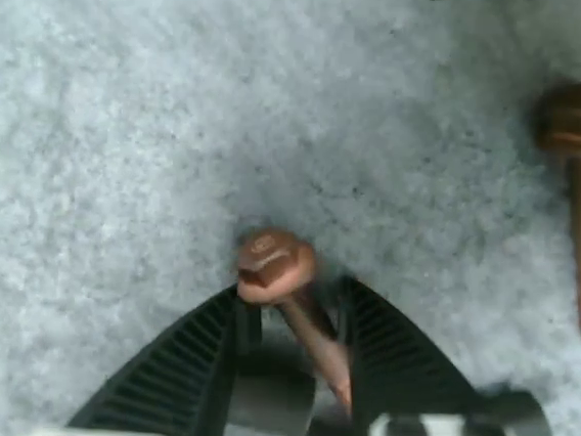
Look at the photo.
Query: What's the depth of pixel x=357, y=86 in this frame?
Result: ~10.3 cm
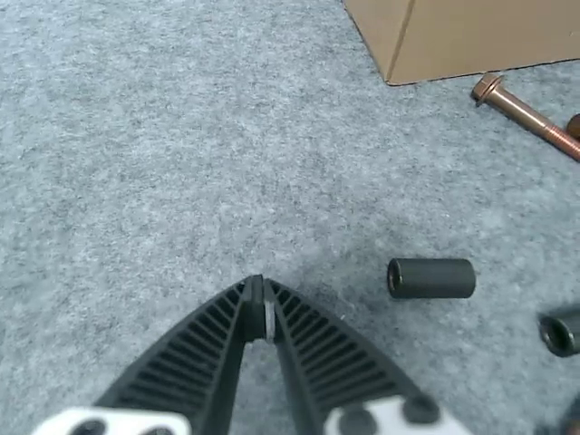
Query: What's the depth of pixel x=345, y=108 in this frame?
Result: ~24.9 cm
